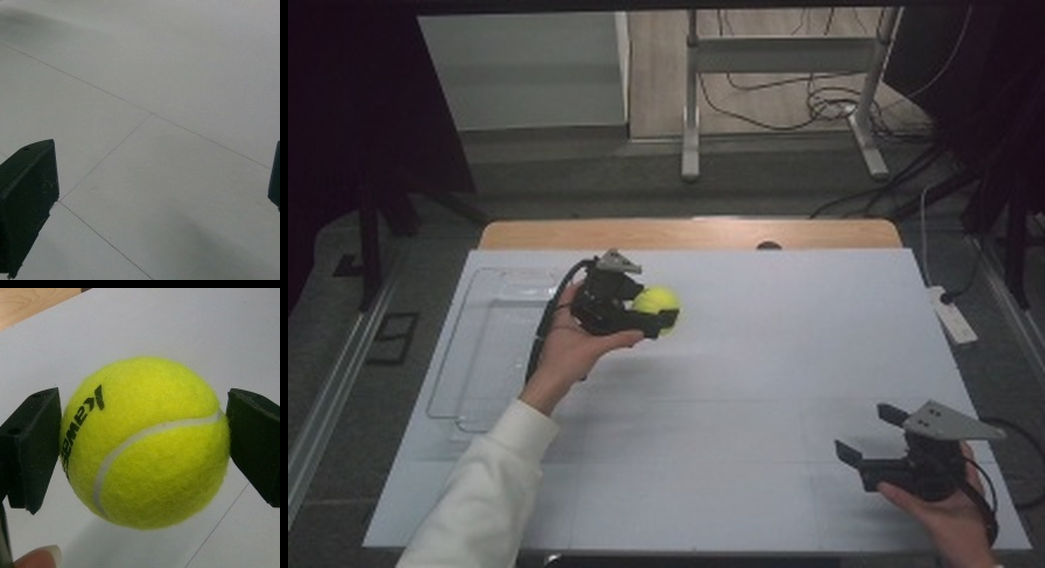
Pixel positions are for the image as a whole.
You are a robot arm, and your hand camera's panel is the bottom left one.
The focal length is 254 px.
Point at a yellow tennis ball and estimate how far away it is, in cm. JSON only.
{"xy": [145, 442], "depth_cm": 6.6}
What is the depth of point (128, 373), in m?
0.074
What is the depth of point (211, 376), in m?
0.290
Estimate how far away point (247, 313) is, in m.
0.358
